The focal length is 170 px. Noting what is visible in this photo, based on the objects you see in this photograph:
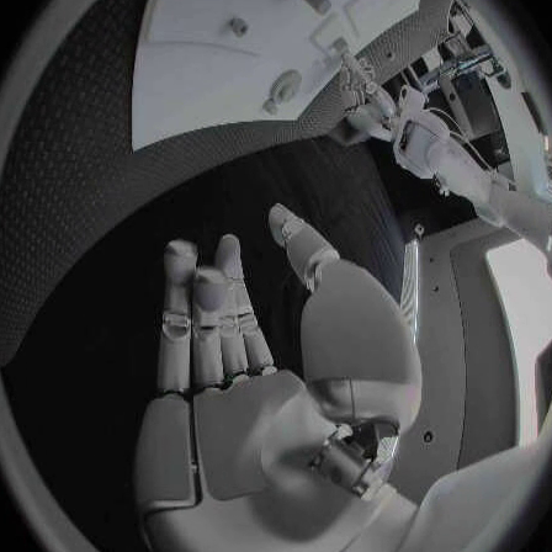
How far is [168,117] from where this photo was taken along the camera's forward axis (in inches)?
4.82

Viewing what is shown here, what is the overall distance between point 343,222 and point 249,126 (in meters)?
0.97

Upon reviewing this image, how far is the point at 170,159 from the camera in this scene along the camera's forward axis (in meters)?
0.19

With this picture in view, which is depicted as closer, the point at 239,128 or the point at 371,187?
the point at 239,128

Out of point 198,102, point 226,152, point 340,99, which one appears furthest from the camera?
point 340,99

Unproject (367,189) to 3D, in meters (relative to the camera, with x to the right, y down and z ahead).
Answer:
(0.865, -0.658, 1.359)

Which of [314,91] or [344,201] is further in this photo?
[344,201]

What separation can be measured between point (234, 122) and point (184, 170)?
10.3 centimetres

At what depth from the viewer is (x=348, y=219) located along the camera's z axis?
1.11 metres

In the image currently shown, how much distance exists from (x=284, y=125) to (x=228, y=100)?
0.21 m

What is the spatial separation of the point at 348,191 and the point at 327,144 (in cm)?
34.1

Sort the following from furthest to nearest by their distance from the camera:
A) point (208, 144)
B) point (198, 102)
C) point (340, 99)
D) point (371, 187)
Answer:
point (371, 187), point (340, 99), point (208, 144), point (198, 102)

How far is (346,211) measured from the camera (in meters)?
1.12

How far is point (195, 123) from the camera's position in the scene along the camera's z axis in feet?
0.52

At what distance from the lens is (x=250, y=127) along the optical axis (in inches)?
10.32

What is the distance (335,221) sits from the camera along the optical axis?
103.7cm

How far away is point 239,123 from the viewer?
232mm

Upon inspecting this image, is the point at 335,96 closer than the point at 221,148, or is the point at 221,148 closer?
the point at 221,148

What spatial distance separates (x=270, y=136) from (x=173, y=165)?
0.780 ft

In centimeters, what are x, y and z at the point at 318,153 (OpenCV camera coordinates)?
(30.2, -70.0, 104.8)

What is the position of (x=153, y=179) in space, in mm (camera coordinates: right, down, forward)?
(-176, -112, 187)

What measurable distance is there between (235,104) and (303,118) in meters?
0.26

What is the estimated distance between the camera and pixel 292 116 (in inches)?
12.19
